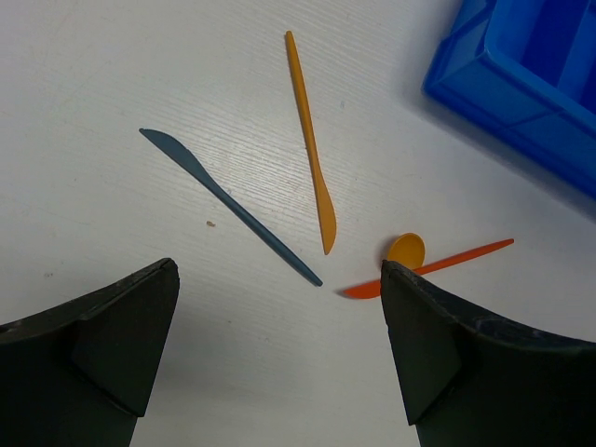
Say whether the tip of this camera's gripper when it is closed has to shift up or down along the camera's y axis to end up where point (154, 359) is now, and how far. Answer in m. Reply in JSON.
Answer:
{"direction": "down", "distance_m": 0.029}

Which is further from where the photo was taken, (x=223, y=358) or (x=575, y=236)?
(x=575, y=236)

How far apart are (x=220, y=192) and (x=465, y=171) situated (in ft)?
0.76

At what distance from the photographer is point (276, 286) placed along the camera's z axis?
0.992ft

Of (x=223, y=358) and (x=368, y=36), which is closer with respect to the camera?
(x=223, y=358)

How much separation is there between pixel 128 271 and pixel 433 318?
0.24 metres

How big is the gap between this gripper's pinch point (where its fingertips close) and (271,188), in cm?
16.1

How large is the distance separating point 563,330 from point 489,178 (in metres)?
0.18

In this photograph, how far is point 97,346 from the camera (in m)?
0.09

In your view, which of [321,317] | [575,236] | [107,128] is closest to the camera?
[107,128]

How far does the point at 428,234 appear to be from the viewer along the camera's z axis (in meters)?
0.34

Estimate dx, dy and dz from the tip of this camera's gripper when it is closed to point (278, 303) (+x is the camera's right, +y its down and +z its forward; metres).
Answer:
(-0.005, 0.046, 0.153)

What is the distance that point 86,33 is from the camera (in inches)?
10.61

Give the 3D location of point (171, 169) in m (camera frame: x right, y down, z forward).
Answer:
(-0.093, -0.045, 0.283)

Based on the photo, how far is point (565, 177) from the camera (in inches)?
14.74

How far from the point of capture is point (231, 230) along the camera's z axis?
0.29 meters

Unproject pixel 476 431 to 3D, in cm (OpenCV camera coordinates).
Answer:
(3.8, 4.2, 7.5)

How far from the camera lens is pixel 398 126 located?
0.33 meters

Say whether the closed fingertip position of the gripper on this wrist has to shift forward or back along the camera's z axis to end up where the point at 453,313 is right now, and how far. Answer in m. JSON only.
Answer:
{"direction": "back", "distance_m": 0.061}

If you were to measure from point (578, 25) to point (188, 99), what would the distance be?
1.136 feet

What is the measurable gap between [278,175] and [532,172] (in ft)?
0.87

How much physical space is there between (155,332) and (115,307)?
0.104 feet

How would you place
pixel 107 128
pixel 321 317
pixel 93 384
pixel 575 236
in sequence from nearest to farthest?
1. pixel 93 384
2. pixel 107 128
3. pixel 321 317
4. pixel 575 236

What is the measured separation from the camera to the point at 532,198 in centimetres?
36.8

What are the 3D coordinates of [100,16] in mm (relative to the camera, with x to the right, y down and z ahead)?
(-144, -159, 272)

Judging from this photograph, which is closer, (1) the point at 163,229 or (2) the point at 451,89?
(1) the point at 163,229

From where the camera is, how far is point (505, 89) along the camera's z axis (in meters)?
0.29
